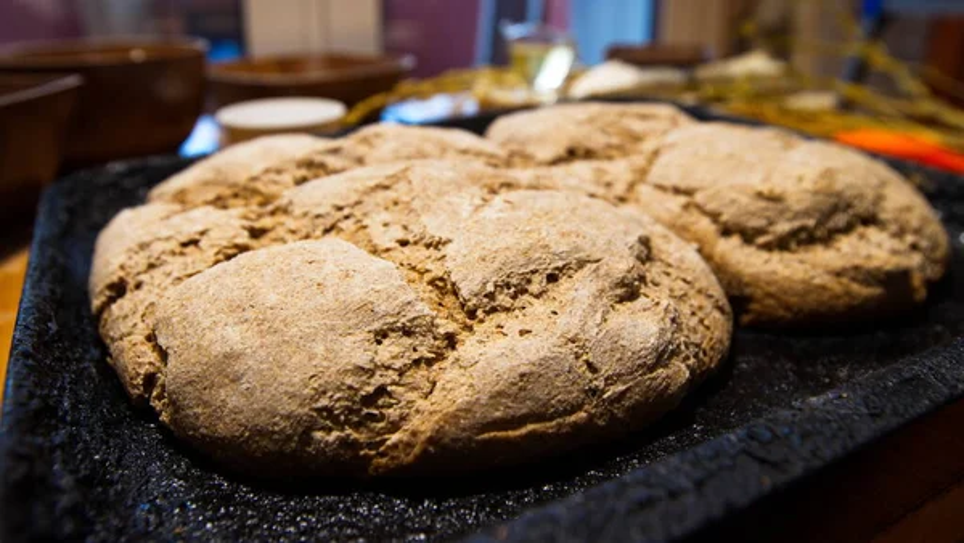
- The point at [371, 298] further away than the brown bowl @ [307, 77]?
- Nope
- As seen in the photo, which lies farther from the camera: the point at [810, 217] or the point at [571, 288]?
- The point at [810, 217]
- Now find how far the point at [810, 217] is from the brown bowl @ [307, 77]. (Unit: meters)
- Approx. 0.480 m
- How far off is the point at [648, 183] from whoever took this picture in meters?
- Approx. 0.642 m
